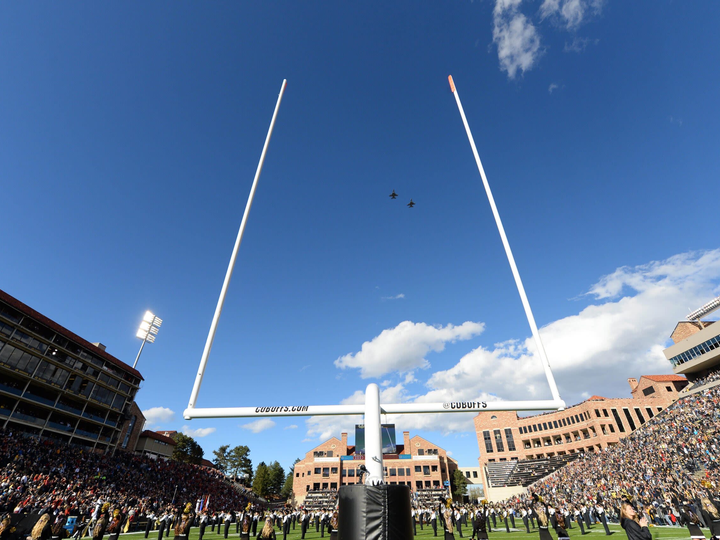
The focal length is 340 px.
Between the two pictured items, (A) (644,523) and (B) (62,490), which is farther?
(B) (62,490)

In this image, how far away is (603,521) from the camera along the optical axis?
15.8 m

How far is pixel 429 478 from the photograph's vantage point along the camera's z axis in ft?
175

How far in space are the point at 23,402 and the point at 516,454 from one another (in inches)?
2390

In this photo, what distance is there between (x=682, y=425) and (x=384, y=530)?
125 feet

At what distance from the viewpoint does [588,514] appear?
19.0 meters

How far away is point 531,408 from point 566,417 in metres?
58.6

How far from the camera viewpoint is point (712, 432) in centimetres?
2362

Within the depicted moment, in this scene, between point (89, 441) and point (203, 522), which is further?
point (89, 441)

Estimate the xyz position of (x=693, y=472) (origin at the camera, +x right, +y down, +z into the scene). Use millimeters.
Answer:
(22116, 13382, 22120)

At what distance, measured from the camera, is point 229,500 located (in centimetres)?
3774

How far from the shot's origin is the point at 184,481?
35204 millimetres

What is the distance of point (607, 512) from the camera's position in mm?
22563

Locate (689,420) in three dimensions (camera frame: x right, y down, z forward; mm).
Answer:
(27154, 12348, 27534)

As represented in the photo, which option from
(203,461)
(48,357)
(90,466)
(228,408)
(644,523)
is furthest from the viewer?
(203,461)

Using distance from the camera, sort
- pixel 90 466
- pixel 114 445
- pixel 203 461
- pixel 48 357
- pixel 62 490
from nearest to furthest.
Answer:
1. pixel 62 490
2. pixel 90 466
3. pixel 48 357
4. pixel 114 445
5. pixel 203 461

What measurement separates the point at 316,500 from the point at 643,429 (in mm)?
41342

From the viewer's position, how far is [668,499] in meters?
18.3

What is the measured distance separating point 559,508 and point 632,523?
2078 centimetres

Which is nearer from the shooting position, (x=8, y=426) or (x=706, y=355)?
(x=8, y=426)

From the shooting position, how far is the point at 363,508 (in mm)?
2334

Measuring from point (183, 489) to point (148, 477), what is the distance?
3.62 m

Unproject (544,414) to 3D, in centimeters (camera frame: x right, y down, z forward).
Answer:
(2974, 2318, 5435)
